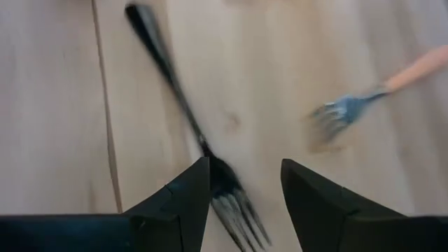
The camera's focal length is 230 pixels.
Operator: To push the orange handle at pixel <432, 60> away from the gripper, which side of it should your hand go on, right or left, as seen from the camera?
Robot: left
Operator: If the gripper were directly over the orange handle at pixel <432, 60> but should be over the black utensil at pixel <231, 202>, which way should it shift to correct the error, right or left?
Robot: left
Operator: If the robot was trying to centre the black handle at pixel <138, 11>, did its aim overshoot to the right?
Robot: yes
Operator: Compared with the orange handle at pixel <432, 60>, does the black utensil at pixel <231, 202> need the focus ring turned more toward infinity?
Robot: no
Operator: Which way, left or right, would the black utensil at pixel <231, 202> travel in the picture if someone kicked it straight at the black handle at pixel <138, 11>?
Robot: left
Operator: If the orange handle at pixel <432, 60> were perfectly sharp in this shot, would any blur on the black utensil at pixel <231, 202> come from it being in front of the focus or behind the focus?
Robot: in front of the focus
